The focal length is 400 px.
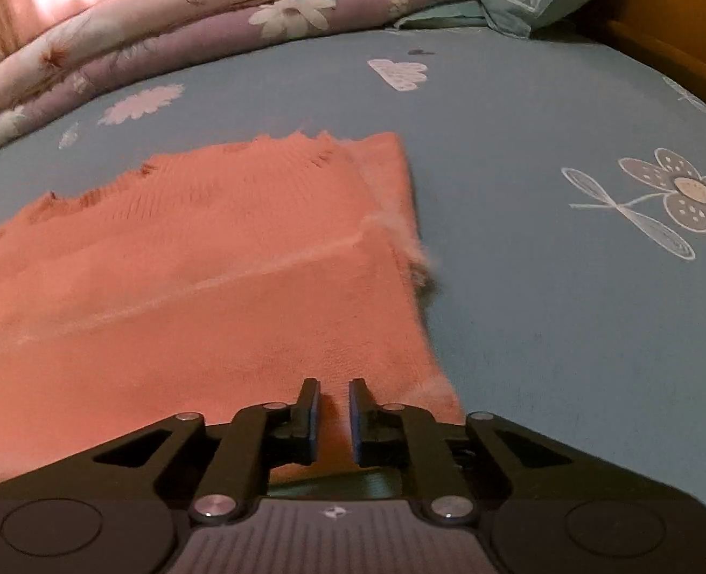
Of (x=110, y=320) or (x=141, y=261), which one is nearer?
(x=110, y=320)

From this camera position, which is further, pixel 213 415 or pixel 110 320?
pixel 110 320

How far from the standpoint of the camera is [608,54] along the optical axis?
53.8 centimetres

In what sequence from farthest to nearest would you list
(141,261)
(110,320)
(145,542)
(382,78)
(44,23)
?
(44,23) > (382,78) > (141,261) > (110,320) > (145,542)

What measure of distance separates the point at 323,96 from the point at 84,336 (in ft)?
1.158

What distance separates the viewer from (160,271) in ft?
0.702

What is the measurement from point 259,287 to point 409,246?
0.255 ft

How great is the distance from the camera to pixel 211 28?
24.21 inches

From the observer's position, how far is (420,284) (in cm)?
20.2

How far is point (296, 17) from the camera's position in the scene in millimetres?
631

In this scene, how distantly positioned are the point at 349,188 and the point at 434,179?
8.0 centimetres

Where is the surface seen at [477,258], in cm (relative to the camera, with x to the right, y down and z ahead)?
(7.2, -1.7, 22.6)

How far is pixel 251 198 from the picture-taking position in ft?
0.813

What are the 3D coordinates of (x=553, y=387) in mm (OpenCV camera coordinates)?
(94, 46, 167)

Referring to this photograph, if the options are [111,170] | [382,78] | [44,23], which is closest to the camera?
[111,170]

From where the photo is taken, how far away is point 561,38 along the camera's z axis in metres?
0.592

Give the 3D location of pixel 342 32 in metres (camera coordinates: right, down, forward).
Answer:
(-0.015, -0.495, 0.670)

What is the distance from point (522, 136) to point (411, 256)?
8.62 inches

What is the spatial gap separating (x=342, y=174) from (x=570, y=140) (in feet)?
0.763

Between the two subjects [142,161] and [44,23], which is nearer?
[142,161]

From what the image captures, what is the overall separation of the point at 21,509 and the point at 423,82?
1.608 ft

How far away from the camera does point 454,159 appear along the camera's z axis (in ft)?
0.992

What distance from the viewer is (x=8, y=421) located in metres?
0.162
